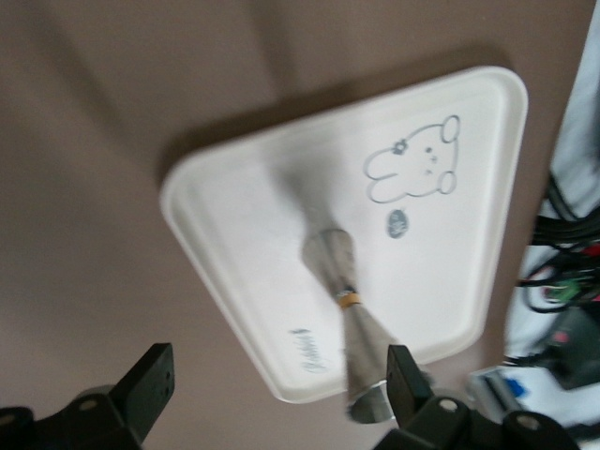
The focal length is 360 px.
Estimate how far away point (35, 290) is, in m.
0.233
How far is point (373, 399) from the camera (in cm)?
17.9
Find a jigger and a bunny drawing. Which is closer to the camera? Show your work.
Jigger: pixel (347, 323), depth ~ 21.1 cm
Bunny drawing: pixel (412, 171), depth ~ 23.8 cm
Depths: 21.1 < 23.8
Answer: jigger
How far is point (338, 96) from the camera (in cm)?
19.5
